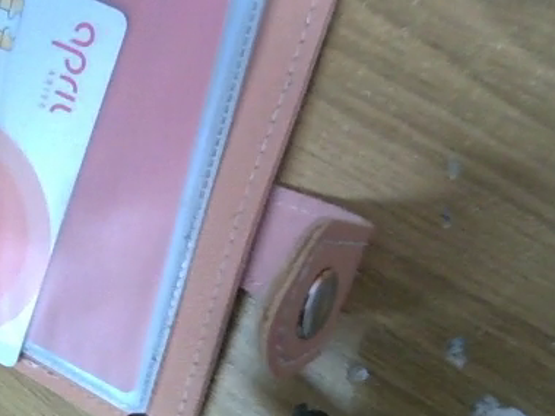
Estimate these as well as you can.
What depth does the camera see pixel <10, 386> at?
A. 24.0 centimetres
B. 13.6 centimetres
B
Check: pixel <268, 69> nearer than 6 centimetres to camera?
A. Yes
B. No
B
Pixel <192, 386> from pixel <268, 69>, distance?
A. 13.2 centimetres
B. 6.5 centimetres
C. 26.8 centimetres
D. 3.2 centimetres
B
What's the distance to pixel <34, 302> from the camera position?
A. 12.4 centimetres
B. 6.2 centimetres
A
